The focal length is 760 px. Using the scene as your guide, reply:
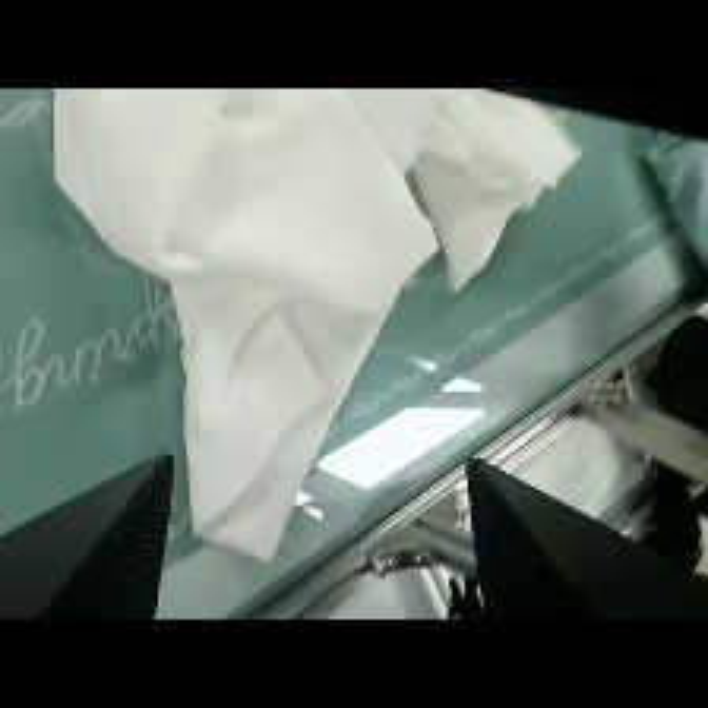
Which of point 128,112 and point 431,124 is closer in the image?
point 128,112

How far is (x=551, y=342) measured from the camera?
555mm

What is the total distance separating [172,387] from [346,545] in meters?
0.15

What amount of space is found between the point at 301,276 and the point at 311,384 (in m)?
0.06

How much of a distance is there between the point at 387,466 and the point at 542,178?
0.731 feet

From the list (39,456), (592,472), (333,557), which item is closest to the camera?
(39,456)

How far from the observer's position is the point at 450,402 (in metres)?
0.50

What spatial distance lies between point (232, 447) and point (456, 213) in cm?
21.5

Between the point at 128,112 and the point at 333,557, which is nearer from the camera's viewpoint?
the point at 128,112

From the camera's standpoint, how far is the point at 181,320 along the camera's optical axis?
1.309 feet

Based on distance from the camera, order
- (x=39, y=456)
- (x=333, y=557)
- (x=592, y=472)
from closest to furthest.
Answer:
1. (x=39, y=456)
2. (x=333, y=557)
3. (x=592, y=472)

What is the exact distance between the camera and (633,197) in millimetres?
593

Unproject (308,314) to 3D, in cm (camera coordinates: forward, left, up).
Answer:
(43.7, 1.2, 3.0)

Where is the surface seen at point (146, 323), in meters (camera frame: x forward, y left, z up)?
(0.392, 0.094, 0.022)

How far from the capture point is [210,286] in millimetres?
407

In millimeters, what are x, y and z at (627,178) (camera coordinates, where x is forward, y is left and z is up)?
(587, -230, 146)

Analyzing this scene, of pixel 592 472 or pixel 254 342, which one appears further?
pixel 592 472

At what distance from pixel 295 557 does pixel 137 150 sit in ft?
0.80

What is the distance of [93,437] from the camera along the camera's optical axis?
381mm

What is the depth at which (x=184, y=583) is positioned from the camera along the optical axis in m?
0.41

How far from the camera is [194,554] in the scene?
0.41 meters

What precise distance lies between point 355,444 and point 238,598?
0.11 meters

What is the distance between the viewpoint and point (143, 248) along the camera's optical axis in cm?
37.6
